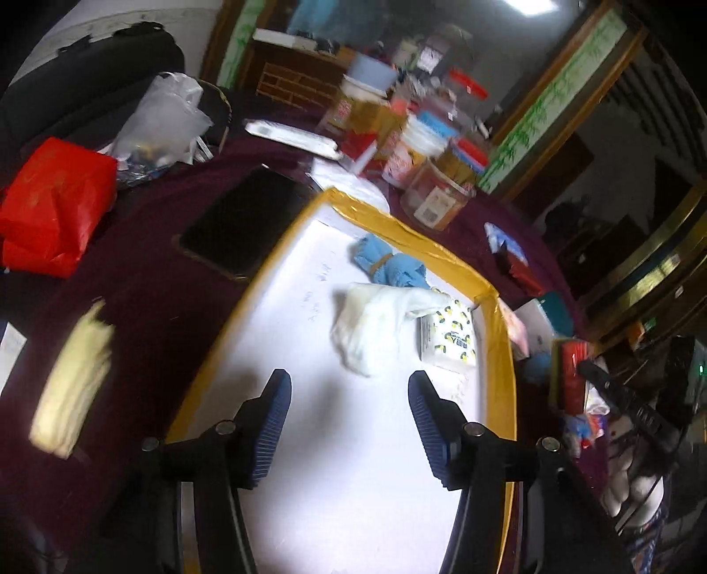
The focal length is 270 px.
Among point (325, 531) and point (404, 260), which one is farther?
point (404, 260)

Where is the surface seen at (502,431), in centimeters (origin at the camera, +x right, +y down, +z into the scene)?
(13.6, 11.3, 19.4)

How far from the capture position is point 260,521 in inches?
4.43

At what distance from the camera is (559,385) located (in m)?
0.212

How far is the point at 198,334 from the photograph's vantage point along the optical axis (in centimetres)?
16.1

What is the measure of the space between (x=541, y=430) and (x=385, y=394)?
0.827 ft

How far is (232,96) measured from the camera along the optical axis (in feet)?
2.811

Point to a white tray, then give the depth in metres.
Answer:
(318, 442), 0.158 metres

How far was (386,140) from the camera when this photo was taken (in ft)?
1.064

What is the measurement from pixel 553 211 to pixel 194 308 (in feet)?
11.995

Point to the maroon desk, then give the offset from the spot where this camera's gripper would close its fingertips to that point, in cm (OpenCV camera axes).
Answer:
[146,292], offset (-14.4, -4.3, 2.3)

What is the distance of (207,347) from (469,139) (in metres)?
0.388

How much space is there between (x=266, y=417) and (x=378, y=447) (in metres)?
0.120

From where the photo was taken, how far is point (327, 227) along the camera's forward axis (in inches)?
10.68

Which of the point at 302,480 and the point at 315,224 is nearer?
the point at 302,480

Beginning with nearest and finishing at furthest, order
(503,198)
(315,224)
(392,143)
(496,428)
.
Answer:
(496,428) < (315,224) < (392,143) < (503,198)

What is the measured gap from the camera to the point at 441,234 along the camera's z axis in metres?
0.387

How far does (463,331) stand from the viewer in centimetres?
24.2

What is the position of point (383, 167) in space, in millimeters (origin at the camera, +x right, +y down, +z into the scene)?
(52, -208, 372)
